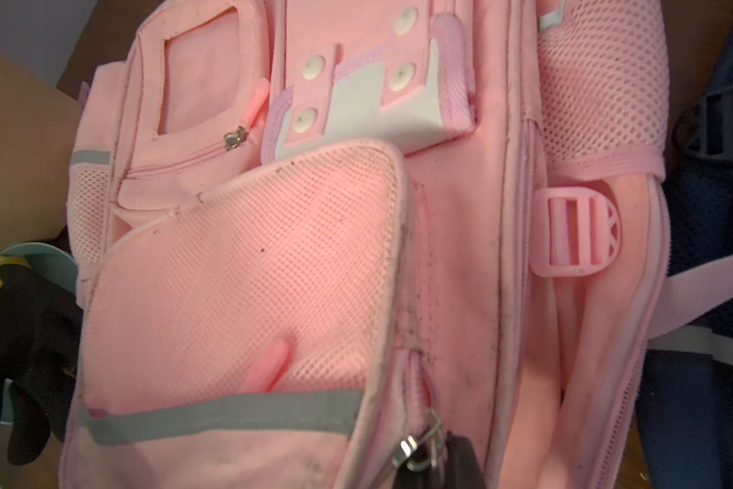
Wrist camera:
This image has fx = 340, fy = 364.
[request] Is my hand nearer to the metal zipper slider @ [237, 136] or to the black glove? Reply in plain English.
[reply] Between the metal zipper slider @ [237, 136] and the black glove, the end effector is closest to the metal zipper slider.
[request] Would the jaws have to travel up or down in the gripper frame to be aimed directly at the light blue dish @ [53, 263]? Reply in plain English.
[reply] To aim directly at the light blue dish @ [53, 263], the end effector must shift, in its own frame, down.
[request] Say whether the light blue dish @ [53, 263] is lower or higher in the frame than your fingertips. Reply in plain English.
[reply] In the frame, the light blue dish @ [53, 263] appears higher than the fingertips.
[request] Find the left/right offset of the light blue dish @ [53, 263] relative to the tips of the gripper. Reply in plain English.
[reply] To be in line with the light blue dish, the fingertips should slide 0.351 m to the left.
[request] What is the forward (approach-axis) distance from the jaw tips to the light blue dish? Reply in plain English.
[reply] Along the gripper's pointing direction, the light blue dish lies ahead of the fingertips by 0.230 m.
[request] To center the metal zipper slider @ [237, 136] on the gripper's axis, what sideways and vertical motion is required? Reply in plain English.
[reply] The in-plane displacement from the gripper axis to the metal zipper slider @ [237, 136] amounts to 0.097 m to the left and 0.065 m up.
